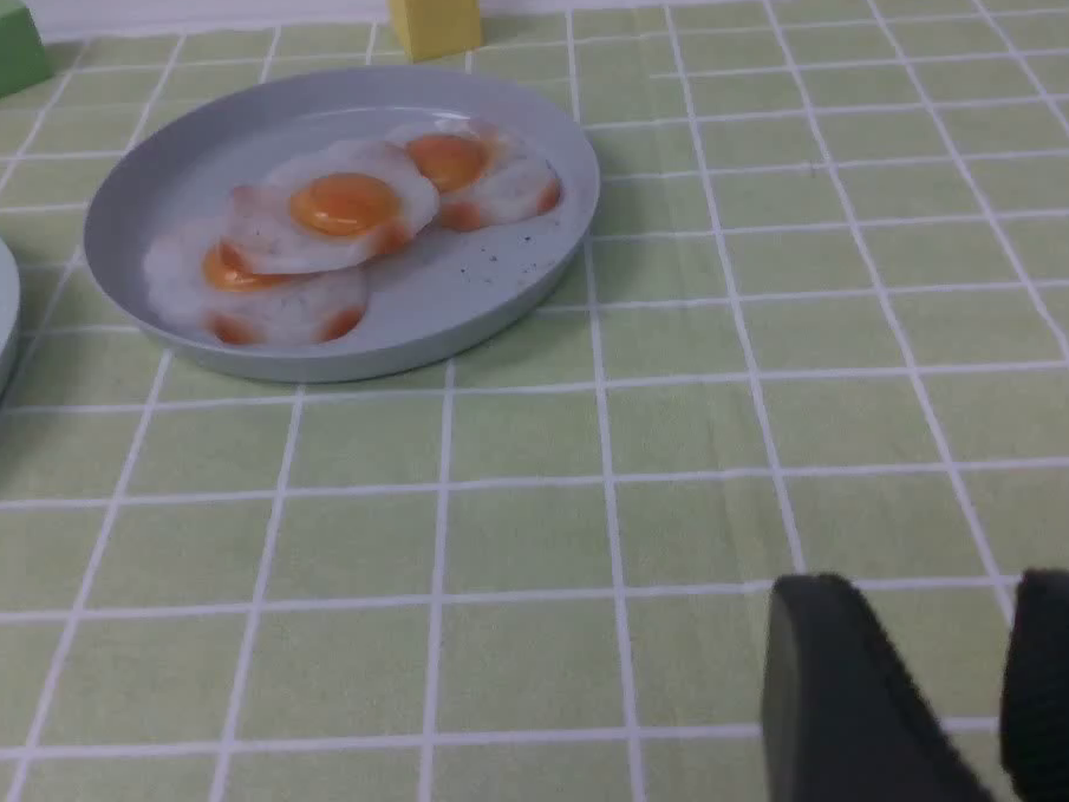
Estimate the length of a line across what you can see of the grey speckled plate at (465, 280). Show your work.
Physical size ≈ 18.4 cm
Edges: (85, 253), (598, 196)
Size in pixels = √((598 − 85)² + (253 − 196)²) = 516 px
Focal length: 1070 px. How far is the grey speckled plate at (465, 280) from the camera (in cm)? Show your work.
Depth = focal length × physical size ÷ size in pixels = 1070 × 18.4 ÷ 516 = 38.2 cm
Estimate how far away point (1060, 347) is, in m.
0.336
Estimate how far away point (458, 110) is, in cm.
45.2
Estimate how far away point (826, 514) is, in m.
0.294
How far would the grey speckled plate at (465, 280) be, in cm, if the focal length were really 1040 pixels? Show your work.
Depth = focal length × physical size ÷ size in pixels = 1040 × 18.4 ÷ 516 = 37.1 cm
